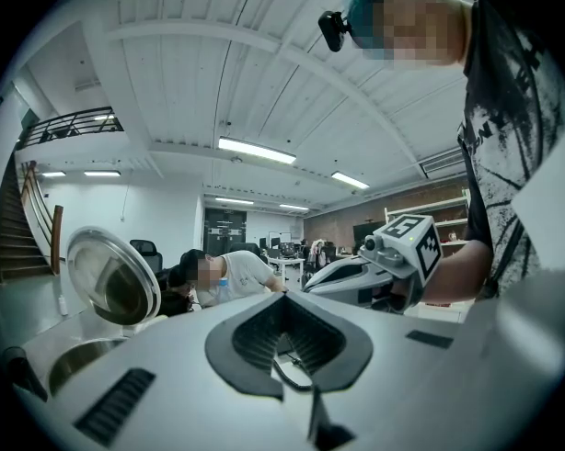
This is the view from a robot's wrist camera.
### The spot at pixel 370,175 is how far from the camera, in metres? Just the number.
3.22

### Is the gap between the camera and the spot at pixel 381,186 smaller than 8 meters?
yes

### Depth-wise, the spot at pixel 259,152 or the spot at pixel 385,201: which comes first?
spot at pixel 259,152

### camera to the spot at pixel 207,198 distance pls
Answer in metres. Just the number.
4.20

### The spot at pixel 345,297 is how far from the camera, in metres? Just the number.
0.14

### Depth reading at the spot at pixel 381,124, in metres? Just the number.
1.41

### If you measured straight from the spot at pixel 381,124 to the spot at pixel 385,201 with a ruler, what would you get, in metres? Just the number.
2.96

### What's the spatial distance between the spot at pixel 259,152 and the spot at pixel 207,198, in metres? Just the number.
3.13

